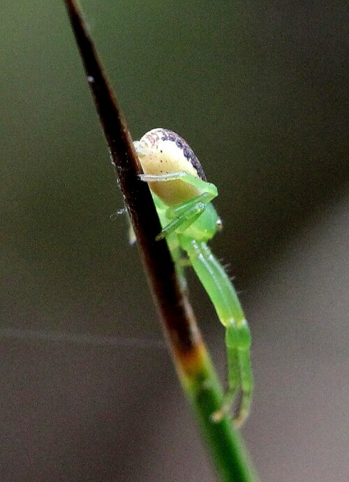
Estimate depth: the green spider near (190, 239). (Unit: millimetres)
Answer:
29
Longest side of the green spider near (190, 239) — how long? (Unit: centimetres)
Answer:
1.2
